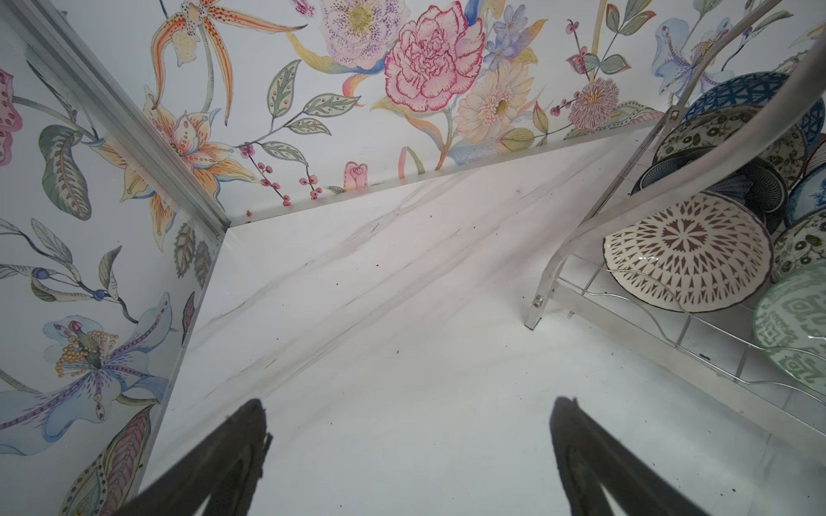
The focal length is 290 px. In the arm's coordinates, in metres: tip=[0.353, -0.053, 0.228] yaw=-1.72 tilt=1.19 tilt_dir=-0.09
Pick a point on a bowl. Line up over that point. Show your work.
Bowl: pixel (698, 250)
Going straight down, the gripper lands at: (445, 483)
Gap right in the image ≈ 0.261 m
Gap up in the image ≈ 0.155 m
Image right, in the arm's axes = (cos(yaw), sin(yaw)) = (cos(-1.72), sin(-1.72)) = (-0.149, -0.989)
Image up, in the arm's axes = (-sin(yaw), cos(yaw)) = (0.989, -0.149)
Move = gap right × image right + gap up × image up = 0.261 × (-0.149, -0.989) + 0.155 × (0.989, -0.149) = (0.114, -0.281) m
New position = tip + move = (0.353, -0.053) + (0.114, -0.281) = (0.467, -0.334) m
Length of the move = √(0.114² + (-0.281)²) = 0.303 m
Lined up already (within 0.02 m)? 0.303 ≥ 0.02, so no
